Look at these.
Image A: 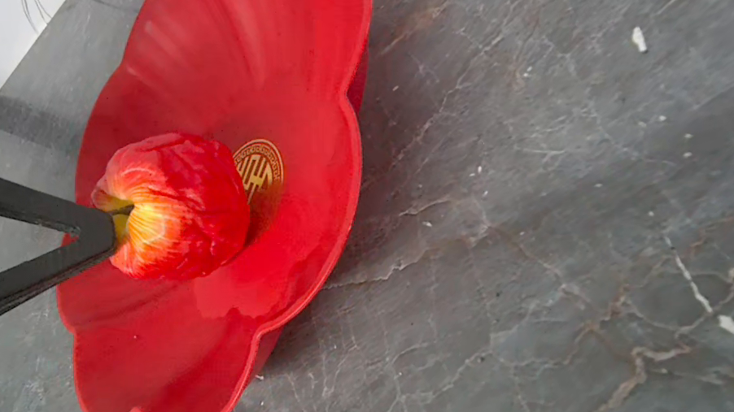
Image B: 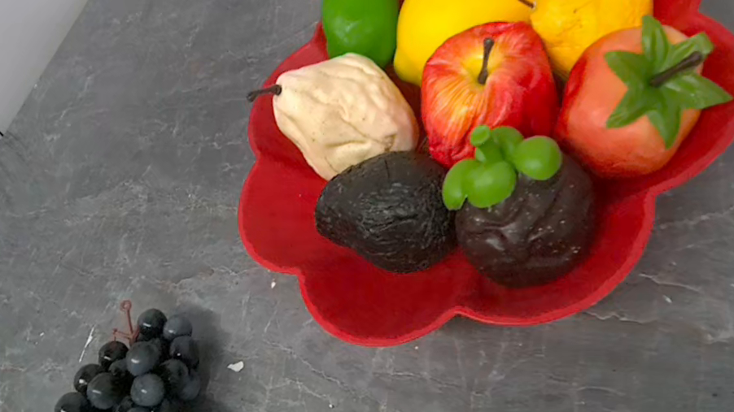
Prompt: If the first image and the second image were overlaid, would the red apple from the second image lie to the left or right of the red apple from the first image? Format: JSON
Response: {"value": "right"}

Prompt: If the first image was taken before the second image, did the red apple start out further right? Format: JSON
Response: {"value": "no"}

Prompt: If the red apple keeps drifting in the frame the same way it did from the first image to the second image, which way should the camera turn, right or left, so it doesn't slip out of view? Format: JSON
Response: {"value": "right"}

